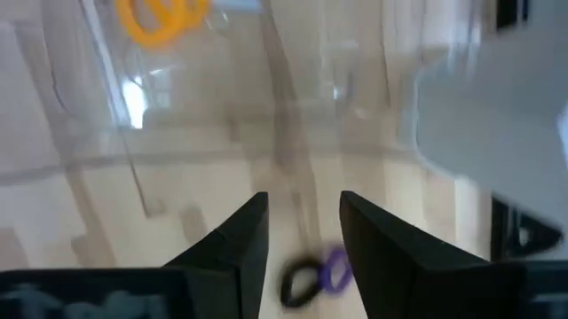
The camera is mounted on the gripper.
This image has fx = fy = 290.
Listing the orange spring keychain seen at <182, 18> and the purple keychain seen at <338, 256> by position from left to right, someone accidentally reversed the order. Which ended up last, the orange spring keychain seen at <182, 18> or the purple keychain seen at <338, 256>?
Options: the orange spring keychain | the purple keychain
the orange spring keychain
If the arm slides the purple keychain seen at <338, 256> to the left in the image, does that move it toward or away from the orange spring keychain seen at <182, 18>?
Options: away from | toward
toward
